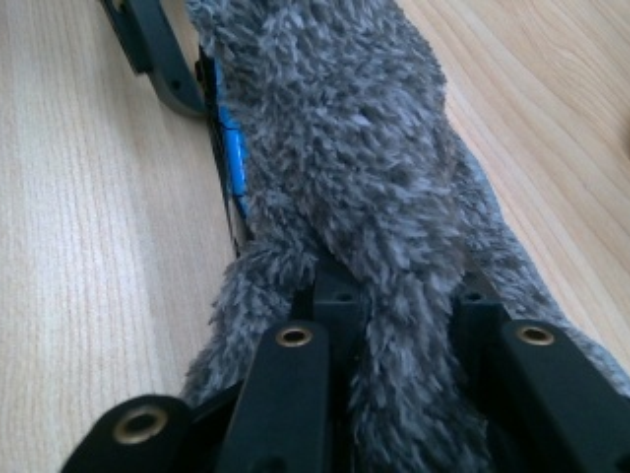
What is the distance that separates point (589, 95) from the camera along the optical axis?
0.211 meters

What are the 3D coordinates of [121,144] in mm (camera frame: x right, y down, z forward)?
(-69, -33, 159)

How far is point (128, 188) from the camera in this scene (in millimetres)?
152

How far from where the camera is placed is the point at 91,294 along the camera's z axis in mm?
134

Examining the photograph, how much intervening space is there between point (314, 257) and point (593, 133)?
7.20 inches

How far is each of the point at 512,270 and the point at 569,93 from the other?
0.148 m

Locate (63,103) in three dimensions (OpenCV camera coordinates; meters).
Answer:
(-0.091, -0.048, 0.164)

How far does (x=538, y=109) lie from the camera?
0.200m

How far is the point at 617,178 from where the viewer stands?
18.7 centimetres

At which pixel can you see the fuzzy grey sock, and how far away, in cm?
(361,178), 8.6 cm

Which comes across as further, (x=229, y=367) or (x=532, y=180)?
(x=532, y=180)

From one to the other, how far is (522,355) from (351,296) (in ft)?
0.099

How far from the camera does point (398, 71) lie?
9.7 centimetres

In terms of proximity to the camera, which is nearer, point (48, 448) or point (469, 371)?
point (469, 371)

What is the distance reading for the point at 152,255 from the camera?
0.466ft

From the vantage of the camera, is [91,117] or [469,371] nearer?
[469,371]

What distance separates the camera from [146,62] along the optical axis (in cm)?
15.6

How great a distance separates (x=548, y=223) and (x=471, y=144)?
0.154ft
